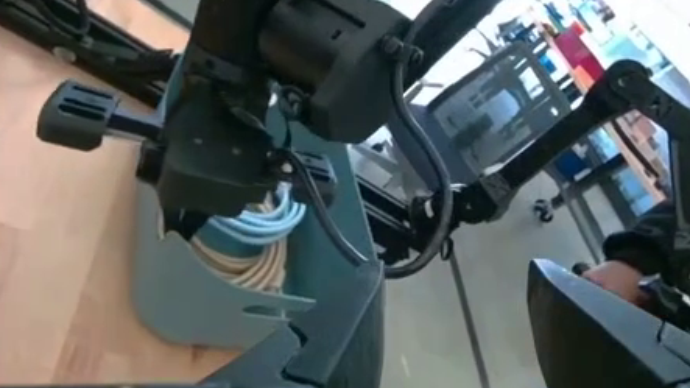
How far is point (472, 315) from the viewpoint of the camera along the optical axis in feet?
8.577

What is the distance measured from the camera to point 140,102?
574 millimetres

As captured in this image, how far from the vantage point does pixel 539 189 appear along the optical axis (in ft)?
12.979

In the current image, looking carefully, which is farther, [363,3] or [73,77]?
[73,77]

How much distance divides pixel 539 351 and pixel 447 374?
224.1cm

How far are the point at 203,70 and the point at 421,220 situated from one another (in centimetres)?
53.2

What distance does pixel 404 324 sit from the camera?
2.176 meters

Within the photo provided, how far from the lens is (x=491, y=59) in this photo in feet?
9.726

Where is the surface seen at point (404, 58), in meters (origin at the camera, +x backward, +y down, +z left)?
(-0.260, -0.070, -0.031)

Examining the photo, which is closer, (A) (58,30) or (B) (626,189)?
(A) (58,30)

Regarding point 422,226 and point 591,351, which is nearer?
point 591,351

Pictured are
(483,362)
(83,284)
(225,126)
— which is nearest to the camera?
(225,126)

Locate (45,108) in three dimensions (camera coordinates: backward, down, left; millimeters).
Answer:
(-300, -48, 164)

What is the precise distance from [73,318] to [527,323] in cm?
298.3

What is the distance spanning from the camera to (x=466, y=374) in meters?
2.250

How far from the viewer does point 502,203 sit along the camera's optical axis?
71.6 centimetres

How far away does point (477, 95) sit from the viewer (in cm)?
281.5

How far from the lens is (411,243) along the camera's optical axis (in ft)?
2.565

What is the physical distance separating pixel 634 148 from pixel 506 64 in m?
1.132

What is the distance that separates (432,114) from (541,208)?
1.994 meters

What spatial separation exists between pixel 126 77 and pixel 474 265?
266.4 cm

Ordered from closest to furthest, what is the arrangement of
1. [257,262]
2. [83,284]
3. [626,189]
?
1. [83,284]
2. [257,262]
3. [626,189]

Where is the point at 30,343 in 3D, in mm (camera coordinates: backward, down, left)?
(-365, 100, 208)
